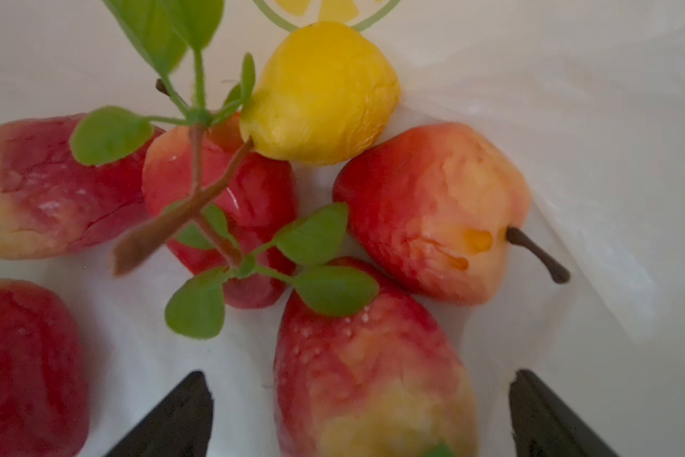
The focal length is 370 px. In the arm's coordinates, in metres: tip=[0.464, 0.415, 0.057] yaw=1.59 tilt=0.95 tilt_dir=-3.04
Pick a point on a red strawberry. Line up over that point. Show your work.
Red strawberry: pixel (375, 397)
Where the gripper would land: (356, 391)
Offset right in the image ≈ 0.005 m
Offset up in the image ≈ -0.002 m
Image right, in the arm's axes = (cos(yaw), sin(yaw)) = (cos(1.59), sin(1.59)) = (-0.019, 1.000)
Image up, in the arm's axes = (-sin(yaw), cos(yaw)) = (-1.000, -0.019)
Move = offset right * image right + offset up * image up = 0.005 * (-0.019, 1.000) + (-0.002) * (-1.000, -0.019) = (0.002, 0.005) m
Goal = tip + move = (0.464, 0.415) + (0.002, 0.005) = (0.466, 0.420) m
Length of the move = sqrt(0.002^2 + 0.005^2) = 0.005 m
Already lined up (within 0.02 m)? 0.005 < 0.02, so yes
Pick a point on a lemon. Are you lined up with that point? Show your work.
Lemon: pixel (317, 112)
Where the gripper would land: (356, 391)
Offset right in the image ≈ -0.011 m
Offset up in the image ≈ 0.076 m
Image right, in the arm's axes = (cos(yaw), sin(yaw)) = (cos(1.59), sin(1.59)) = (-0.019, 1.000)
Image up, in the arm's axes = (-sin(yaw), cos(yaw)) = (-1.000, -0.019)
Move = offset right * image right + offset up * image up = -0.011 * (-0.019, 1.000) + 0.076 * (-1.000, -0.019) = (-0.076, -0.012) m
Goal = tip + move = (0.464, 0.415) + (-0.076, -0.012) = (0.388, 0.403) m
Length of the move = sqrt((-0.076)^2 + (-0.012)^2) = 0.077 m
Lined up (within 0.02 m)? 0.077 >= 0.02, so no
